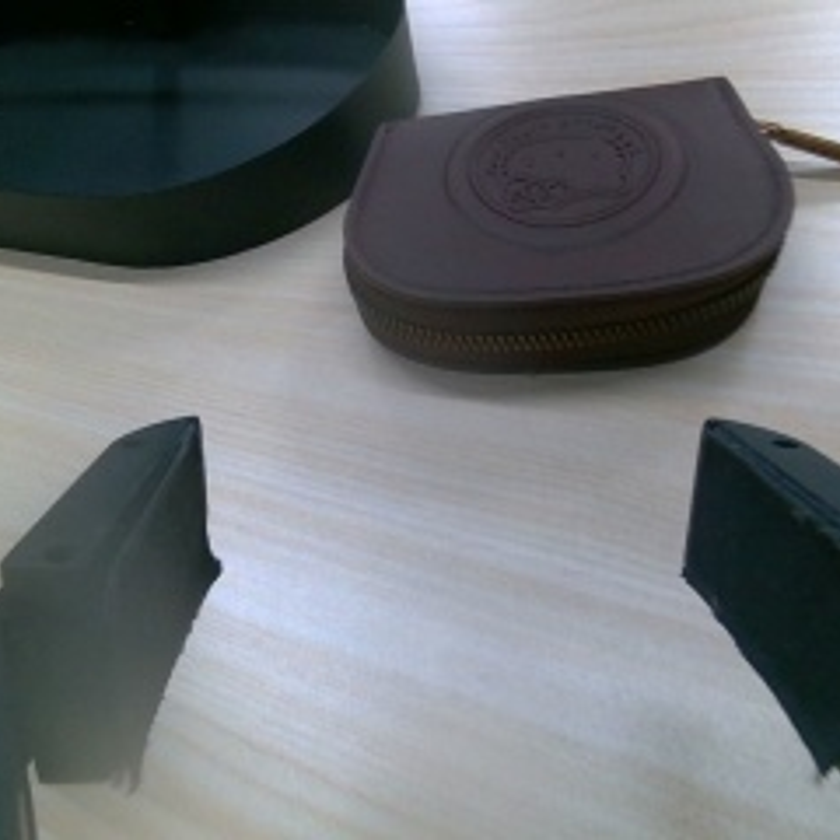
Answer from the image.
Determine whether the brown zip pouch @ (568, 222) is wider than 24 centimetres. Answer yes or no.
No.
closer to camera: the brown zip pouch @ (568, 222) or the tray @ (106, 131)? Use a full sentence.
For the brown zip pouch @ (568, 222) versus the tray @ (106, 131), closer to the camera is the brown zip pouch.
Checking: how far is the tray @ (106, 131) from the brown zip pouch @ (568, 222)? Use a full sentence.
The tray @ (106, 131) and the brown zip pouch @ (568, 222) are 21.4 centimetres apart.
